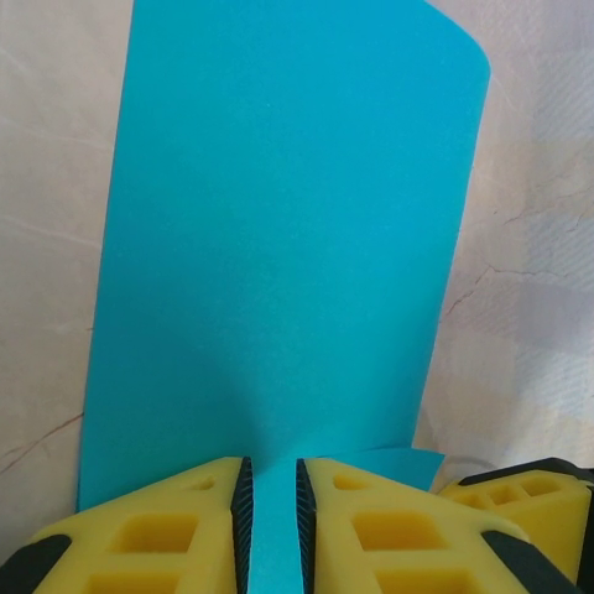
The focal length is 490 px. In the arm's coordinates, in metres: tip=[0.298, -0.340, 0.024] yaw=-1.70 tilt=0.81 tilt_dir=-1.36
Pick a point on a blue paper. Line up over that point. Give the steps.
Blue paper: pixel (296, 139)
Going straight down, the gripper lands at: (257, 473)
Gap right in the image ≈ 0.009 m
Gap up in the image ≈ 0.064 m
Image right, in the arm's axes = (cos(yaw), sin(yaw)) = (cos(-1.70), sin(-1.70)) = (-0.129, -0.992)
Image up, in the arm's axes = (-sin(yaw), cos(yaw)) = (0.992, -0.129)
Move = gap right × image right + gap up × image up = 0.009 × (-0.129, -0.992) + 0.064 × (0.992, -0.129) = (0.062, -0.017) m
Goal = tip + move = (0.298, -0.340) + (0.062, -0.017) = (0.360, -0.357) m
Distance to move = √(0.062² + (-0.017)²) = 0.064 m
Already lined up (within 0.02 m)? 0.064 ≥ 0.02, so no
